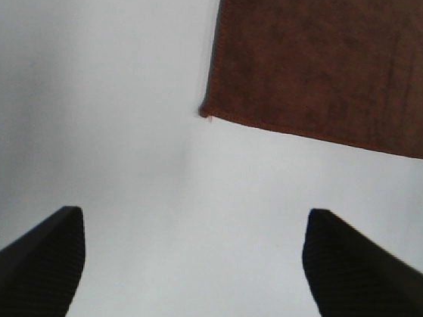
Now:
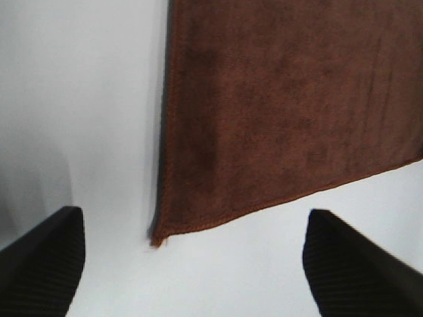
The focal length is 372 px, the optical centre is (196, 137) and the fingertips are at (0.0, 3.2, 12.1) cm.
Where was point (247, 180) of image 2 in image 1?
[275, 102]
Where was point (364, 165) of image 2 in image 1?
[385, 140]
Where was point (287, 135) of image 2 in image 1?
[311, 80]
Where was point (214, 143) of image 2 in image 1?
[251, 60]
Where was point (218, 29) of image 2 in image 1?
out of view
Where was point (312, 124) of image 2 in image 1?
[333, 80]
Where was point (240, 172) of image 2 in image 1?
[270, 93]
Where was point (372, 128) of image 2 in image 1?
[393, 109]
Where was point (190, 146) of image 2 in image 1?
[233, 56]
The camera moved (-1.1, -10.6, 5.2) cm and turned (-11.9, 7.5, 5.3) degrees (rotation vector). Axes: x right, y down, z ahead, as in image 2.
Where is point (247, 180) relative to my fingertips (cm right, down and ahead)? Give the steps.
In image 1: (275, 102)
Lens distortion: small
Without the rotation = (275, 102) rotated by (11.9, -7.5, -5.3) degrees = (220, 18)
Disparity in y = 18 − 180 = -162 px
Pixels from centre = 18 − 137 = -119 px
Depth = (focal length × move down − pixels from centre × move ahead) / disparity = (372 × (-10.6) − (-119) × 5.2) / (-162) = (-3943.2 − (-618.8)) / (-162) = -3324.4 / (-162) = 20.5 cm
Right of the camera = (x − centre x) × depth / focal length = (247 − 196) × 20.5 / 372 = 2.8 cm
Down from the camera = (y − centre y) × depth / focal length = (180 − 137) × 20.5 / 372 = 2.4 cm
From the fingertips = (right, down, depth) − fingertips = (2.8, 2.4, 20.5) − (0.0, 3.2, 12.1) = (2.8, -0.8, 8.4) cm
Between the fingers? no
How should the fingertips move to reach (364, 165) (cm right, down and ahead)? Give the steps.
In image 1: (385, 140)
Lens distortion: small
Without the rotation = (385, 140) rotated by (11.9, -7.5, -5.3) degrees = (327, 49)
Disparity in y = 49 − 165 = -116 px
Pixels from centre = 49 − 137 = -88 px
Depth = (focal length × move down − pixels from centre × move ahead) / disparity = (372 × (-10.6) − (-88) × 5.2) / (-116) = (-3943.2 − (-457.6)) / (-116) = -3485.6 / (-116) = 30.0 cm
Right of the camera ≈ 13.4 cm
Down from the camera ≈ 2.3 cm
From the fingertips = (right, down, depth) − fingertips = (13.4, 2.3, 30.0) − (0.0, 3.2, 12.1) = (13.4, -0.9, 17.9) cm
Between the fingers? no
